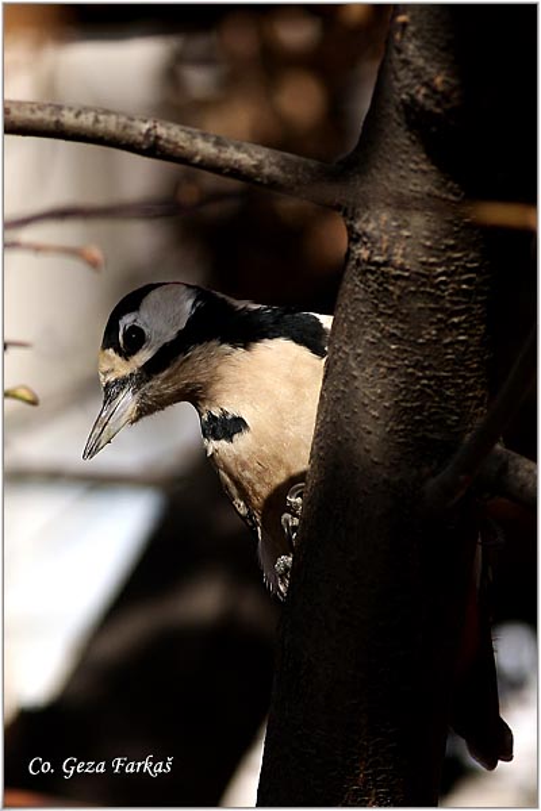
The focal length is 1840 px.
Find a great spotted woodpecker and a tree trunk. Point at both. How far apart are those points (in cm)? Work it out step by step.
Great spotted woodpecker: pixel (254, 433), depth ≈ 61.9 cm
Tree trunk: pixel (394, 442), depth ≈ 48.1 cm
Gap across the image ≈ 3.8 cm
Depth gap = 61.9 - 48.1 = 13.8 cm
Straight-line distance = sqrt(gap across the image^2 + depth gap^2) = sqrt(3.8^2 + 13.8^2) = 14.3 cm
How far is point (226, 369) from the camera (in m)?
0.63
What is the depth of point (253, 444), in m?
0.62
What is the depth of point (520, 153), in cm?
45.3
